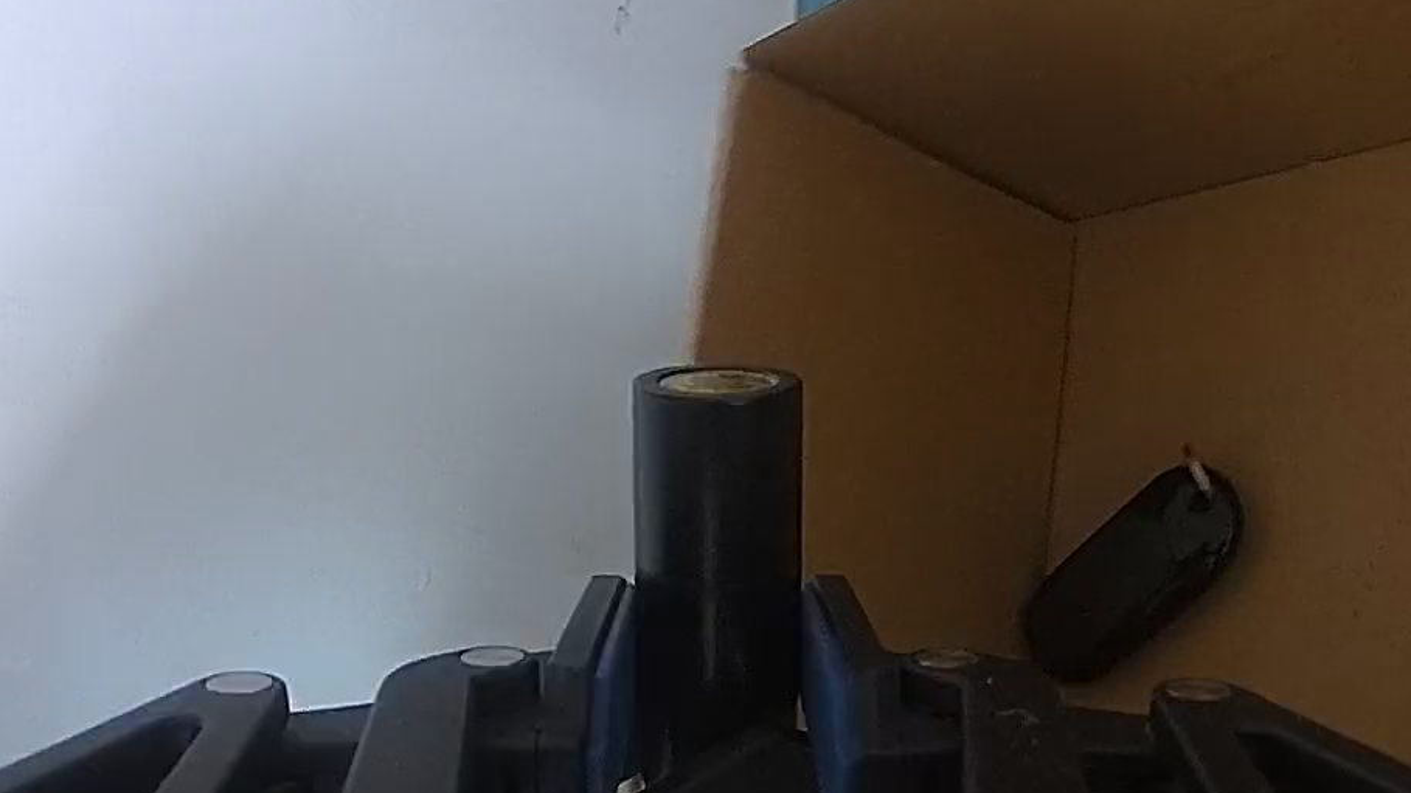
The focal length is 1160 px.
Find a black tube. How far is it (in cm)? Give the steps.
Position in the image: (714, 433)
Endpoints: (637, 568), (800, 568)
Apparent span = 800 - 637 = 163 px
Physical span ≈ 1.9 cm
Depth = focal length · physical span / apparent span = 1160 · 1.9 / 163 = 13.5 cm
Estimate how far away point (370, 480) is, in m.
0.849
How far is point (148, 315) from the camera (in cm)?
76.5
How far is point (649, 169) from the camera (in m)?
1.026
